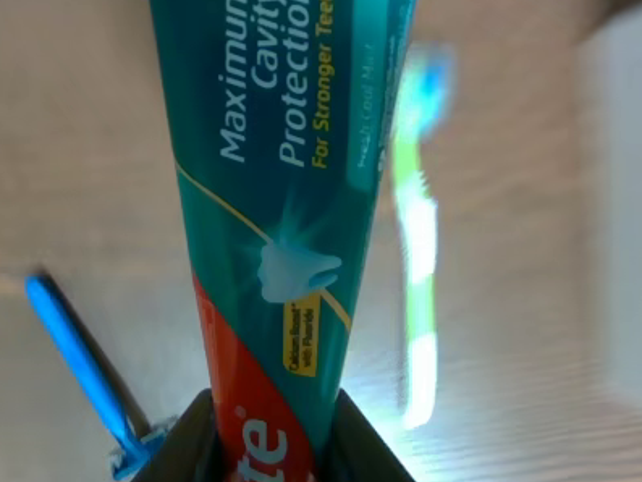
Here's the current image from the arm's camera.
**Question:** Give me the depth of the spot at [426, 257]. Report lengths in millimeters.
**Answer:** Around 300 millimeters.

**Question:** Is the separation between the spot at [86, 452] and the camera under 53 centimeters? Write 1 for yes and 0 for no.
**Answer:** 1

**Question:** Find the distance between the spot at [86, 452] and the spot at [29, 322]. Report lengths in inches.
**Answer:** ~3.1 inches

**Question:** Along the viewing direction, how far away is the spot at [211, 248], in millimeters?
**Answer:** Estimated at 61 millimeters.

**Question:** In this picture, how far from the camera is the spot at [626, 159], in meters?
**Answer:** The camera is 0.263 meters from the spot at [626, 159].

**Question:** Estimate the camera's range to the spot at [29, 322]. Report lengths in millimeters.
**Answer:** The depth is 274 millimeters.

